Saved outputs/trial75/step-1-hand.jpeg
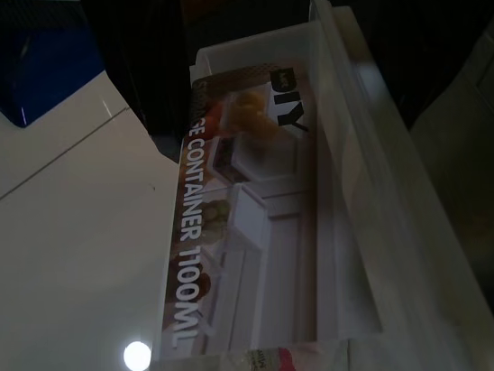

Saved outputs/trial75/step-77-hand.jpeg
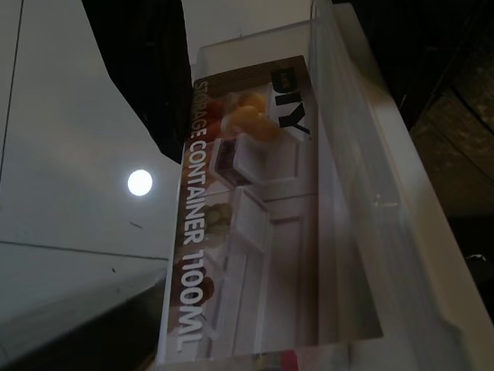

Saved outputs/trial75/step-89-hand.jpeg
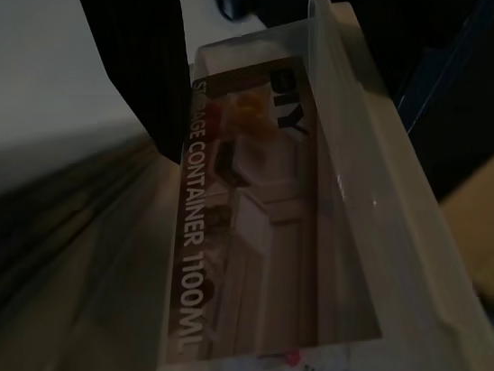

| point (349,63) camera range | 7.8 cm |
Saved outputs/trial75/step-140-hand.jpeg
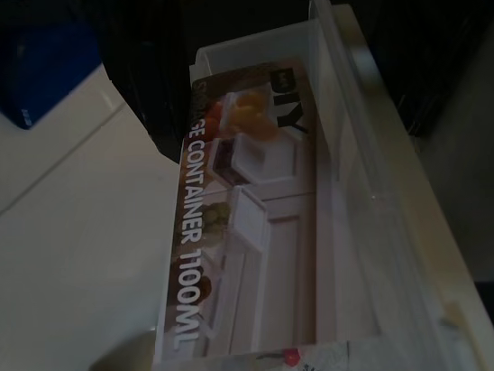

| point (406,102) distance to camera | 8.7 cm |
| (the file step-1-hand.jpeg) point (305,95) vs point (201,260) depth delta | 2.2 cm |
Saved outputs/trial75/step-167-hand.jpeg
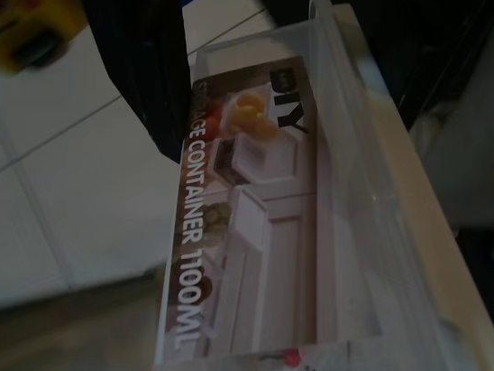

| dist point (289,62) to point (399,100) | 3.5 cm |
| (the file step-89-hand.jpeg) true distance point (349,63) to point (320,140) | 1.8 cm |
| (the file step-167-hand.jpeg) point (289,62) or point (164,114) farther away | point (289,62) |
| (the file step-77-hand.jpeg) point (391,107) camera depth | 7.7 cm |
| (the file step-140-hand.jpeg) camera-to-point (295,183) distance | 8.6 cm |
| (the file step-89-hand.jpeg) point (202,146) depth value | 8.7 cm |
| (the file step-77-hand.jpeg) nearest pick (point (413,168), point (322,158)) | point (413,168) |
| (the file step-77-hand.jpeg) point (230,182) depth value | 9.4 cm |
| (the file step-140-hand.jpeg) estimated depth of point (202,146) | 8.8 cm |
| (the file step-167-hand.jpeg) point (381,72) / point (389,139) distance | 2.1 cm |
